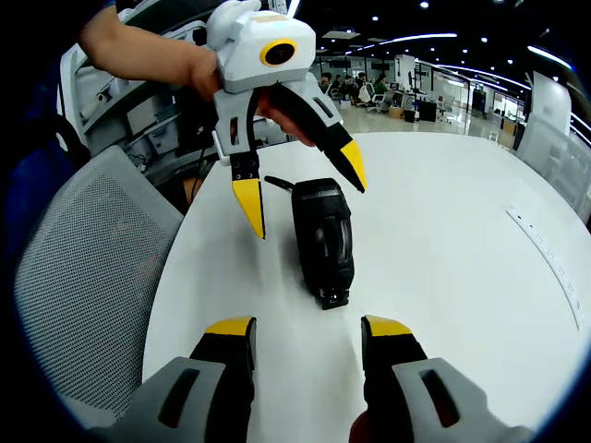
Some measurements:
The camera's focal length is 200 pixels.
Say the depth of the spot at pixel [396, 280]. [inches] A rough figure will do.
That's 7 inches.

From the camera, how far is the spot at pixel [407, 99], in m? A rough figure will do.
I'd estimate 3.47 meters.

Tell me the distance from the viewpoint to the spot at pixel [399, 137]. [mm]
I'd say 481 millimeters.

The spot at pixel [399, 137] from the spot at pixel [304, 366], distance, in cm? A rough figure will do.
Estimated: 59 centimeters.

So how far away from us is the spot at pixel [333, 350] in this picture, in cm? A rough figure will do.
That's 13 centimeters.

